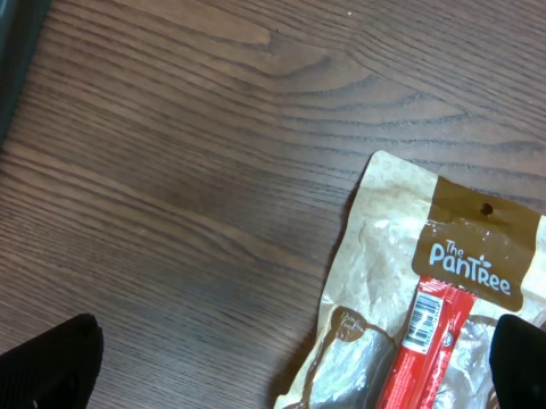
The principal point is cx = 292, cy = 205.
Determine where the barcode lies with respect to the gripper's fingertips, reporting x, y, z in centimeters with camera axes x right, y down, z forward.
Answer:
7.9, 2.3, 11.5
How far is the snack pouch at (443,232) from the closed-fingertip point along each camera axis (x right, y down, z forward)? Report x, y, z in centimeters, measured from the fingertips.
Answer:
9.1, -1.8, 12.4
